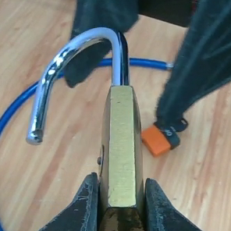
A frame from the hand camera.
Operator: Tell me how far into the scene the steel shackle seen at column 54, row 65 sits, measured from the camera. In centimeters, please. Answer in JSON.
Robot: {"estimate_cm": 18.3}
Operator: Tell me how far into the scene the spot at pixel column 203, row 91 sits, measured from the camera. In centimeters, please. Answer in JSON.
Robot: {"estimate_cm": 18.0}
Operator: Tell me how far into the scene the spot at pixel column 199, row 224 sits, measured from the camera. In centimeters, please. Answer in JSON.
Robot: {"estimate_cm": 42.4}
Operator: Tell me how far into the scene the spot at pixel column 193, row 115 sits, measured from the camera. In centimeters, please. Answer in JSON.
Robot: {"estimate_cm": 51.8}
Operator: Tell me how far into the scene the spot at pixel column 108, row 82 sits, measured from the camera. In centimeters, please. Answer in JSON.
Robot: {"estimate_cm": 55.5}
Operator: Tell me how far into the scene the spot at pixel column 146, row 229 sits, measured from the camera. In centimeters, please. Answer in JSON.
Robot: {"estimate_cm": 10.6}
